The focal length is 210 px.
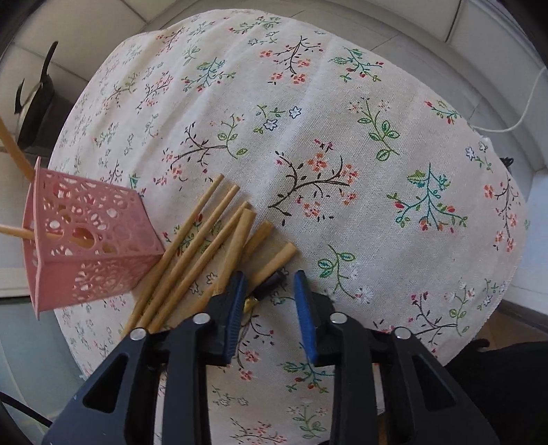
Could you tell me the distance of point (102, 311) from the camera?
6.64 inches

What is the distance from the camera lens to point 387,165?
0.112 metres

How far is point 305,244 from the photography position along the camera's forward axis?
0.402 ft

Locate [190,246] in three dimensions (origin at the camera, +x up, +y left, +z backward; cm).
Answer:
(-1.6, 5.5, -13.5)

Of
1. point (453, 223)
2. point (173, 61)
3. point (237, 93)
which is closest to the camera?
point (453, 223)

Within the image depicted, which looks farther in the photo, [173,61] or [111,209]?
[173,61]

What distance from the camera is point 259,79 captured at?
13.7cm

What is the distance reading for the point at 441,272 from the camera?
0.097m

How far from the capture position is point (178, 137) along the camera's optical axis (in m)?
0.151

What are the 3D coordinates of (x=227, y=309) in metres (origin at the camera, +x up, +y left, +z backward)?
(-0.038, 0.020, -0.086)

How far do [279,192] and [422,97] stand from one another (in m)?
0.128

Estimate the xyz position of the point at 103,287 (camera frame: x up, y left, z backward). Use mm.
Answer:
(-46, 124, -113)

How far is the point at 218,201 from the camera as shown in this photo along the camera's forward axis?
13.7 centimetres

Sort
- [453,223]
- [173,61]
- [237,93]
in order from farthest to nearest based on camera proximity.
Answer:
[173,61]
[237,93]
[453,223]

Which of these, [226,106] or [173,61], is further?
[173,61]

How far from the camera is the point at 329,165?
12.2 cm

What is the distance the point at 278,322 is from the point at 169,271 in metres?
0.086

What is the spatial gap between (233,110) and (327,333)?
0.151 meters

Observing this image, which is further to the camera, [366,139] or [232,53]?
[232,53]

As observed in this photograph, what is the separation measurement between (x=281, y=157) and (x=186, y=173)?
71mm

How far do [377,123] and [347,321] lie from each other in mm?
115

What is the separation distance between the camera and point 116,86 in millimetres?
188

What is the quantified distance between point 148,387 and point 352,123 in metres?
0.167
